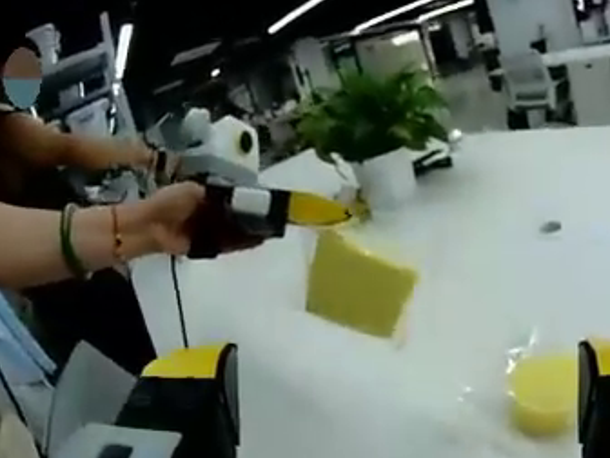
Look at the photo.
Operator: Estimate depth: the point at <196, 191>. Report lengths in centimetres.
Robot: 36.1cm.
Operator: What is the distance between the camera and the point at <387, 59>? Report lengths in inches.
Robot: 206.1in.
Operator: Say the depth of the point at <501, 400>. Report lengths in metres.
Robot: 0.316m.
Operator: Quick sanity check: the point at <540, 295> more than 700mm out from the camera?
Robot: No.
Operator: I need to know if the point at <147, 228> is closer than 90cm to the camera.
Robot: Yes.
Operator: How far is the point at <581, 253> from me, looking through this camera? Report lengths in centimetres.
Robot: 44.0cm.
